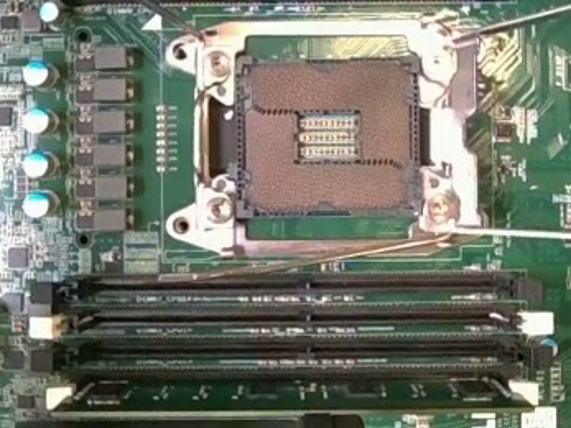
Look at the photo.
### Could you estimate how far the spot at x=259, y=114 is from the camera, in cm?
21 cm

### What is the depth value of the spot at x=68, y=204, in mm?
214 mm

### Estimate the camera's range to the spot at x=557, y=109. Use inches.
8 in

